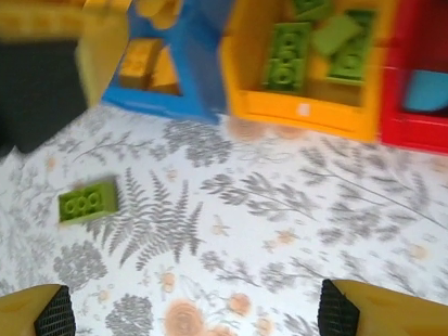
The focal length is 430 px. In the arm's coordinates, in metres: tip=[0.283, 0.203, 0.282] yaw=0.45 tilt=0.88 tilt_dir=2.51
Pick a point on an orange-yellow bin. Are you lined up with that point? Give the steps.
Orange-yellow bin: pixel (307, 110)
Where the gripper would land, going straight down: (371, 282)
Offset right in the picture ≈ -0.023 m
Offset up in the picture ≈ 0.127 m
Picture right, in the arm's axes = (cos(yaw), sin(yaw)) = (cos(0.45), sin(0.45)) = (0.900, 0.435)
Picture up, in the arm's axes = (-sin(yaw), cos(yaw)) = (-0.435, 0.900)
Move = offset right × picture right + offset up × picture up = -0.023 × (0.900, 0.435) + 0.127 × (-0.435, 0.900) = (-0.076, 0.104) m
New position = tip + move = (0.283, 0.203) + (-0.076, 0.104) = (0.207, 0.307) m
Distance to move = √((-0.076)² + 0.104²) = 0.129 m
Lined up (within 0.02 m)? 0.129 ≥ 0.02, so no
